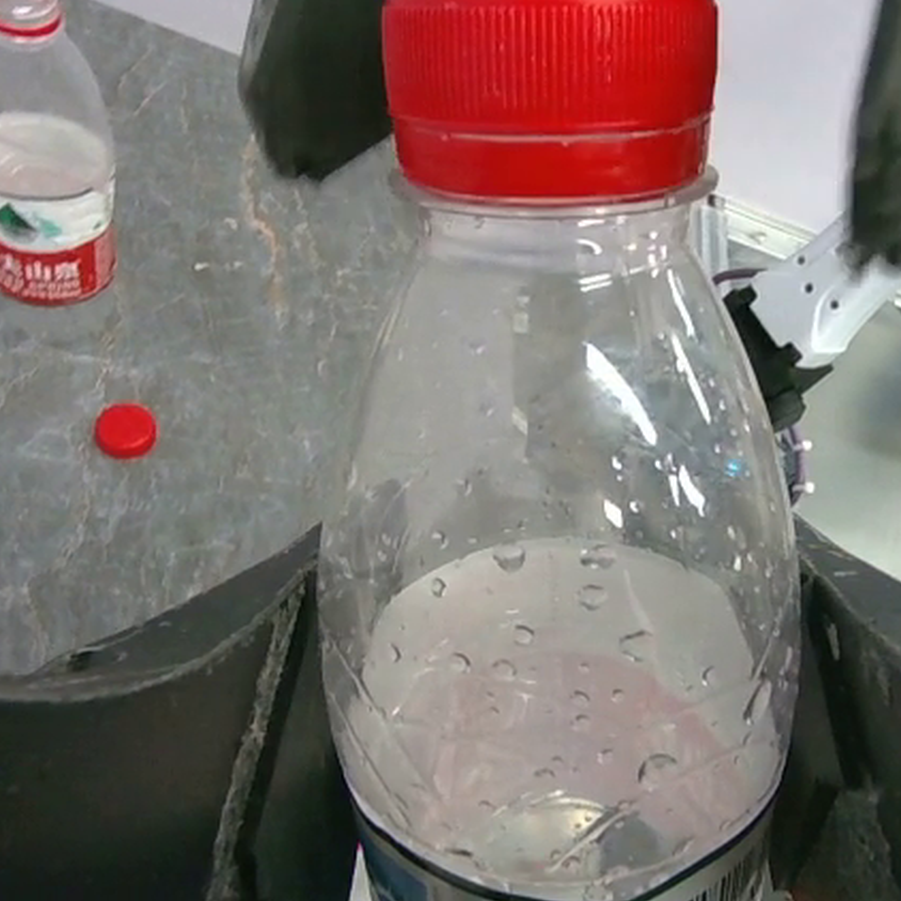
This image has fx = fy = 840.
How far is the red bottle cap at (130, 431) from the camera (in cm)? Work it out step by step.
True size ≈ 3.2 cm
Edge pixels: (95, 431), (156, 431)
Apparent size = 156 - 95 = 61 px
Depth = focal length * true size / apparent size = 840 * 3.2 / 61 = 44.1 cm
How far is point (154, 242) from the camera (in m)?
0.562
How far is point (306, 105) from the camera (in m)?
0.091
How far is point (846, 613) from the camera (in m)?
0.087
